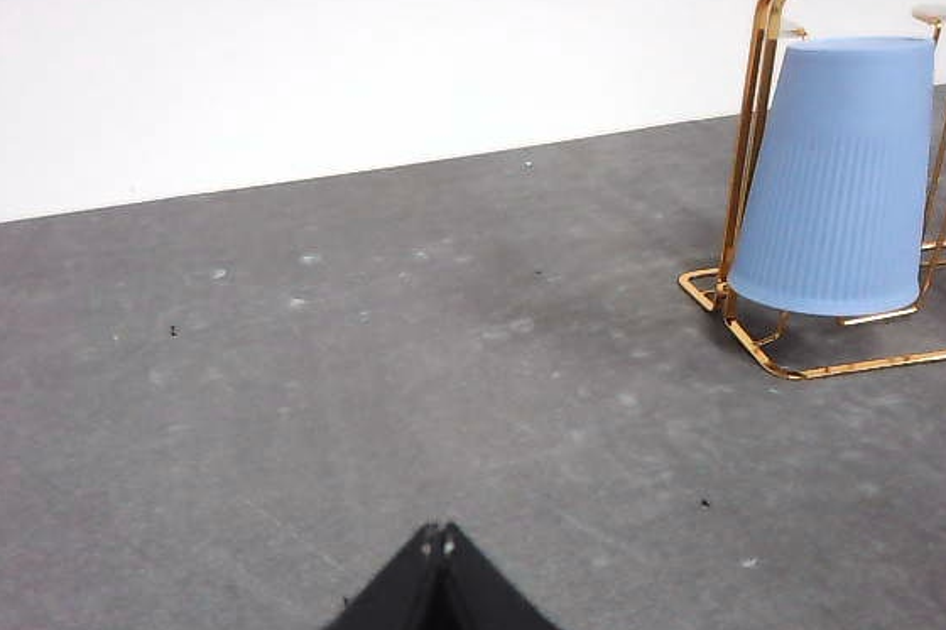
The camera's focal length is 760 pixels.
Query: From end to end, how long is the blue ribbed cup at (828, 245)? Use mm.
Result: I'd guess 111 mm.
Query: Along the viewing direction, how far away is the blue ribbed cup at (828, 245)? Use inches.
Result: The depth is 12.9 in.
